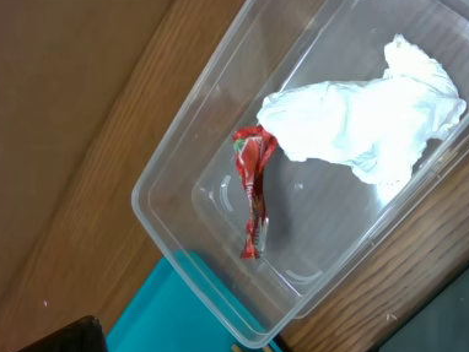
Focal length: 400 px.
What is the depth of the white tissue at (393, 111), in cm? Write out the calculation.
Actual size ≈ 15.9 cm
Opposite edges: (291, 160), (453, 84)
Size in the image = √((453 − 291)² + (160 − 84)²) = 179 px
Depth = focal length × actual size ÷ size in the image = 400 × 15.9 ÷ 179 = 35.5 cm
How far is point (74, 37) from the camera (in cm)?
42.4
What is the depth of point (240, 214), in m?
0.437
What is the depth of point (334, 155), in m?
0.364
